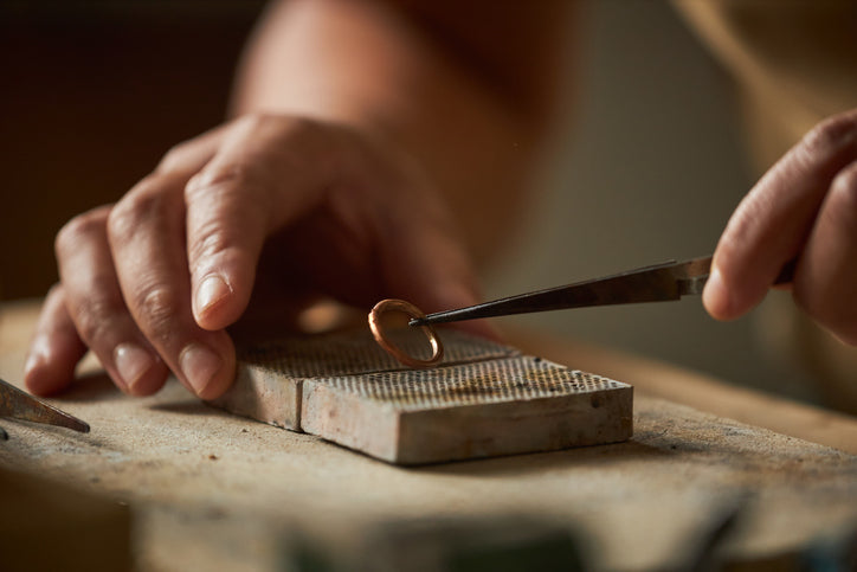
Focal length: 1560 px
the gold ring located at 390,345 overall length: 0.9 inches
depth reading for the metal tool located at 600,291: 16.1 inches
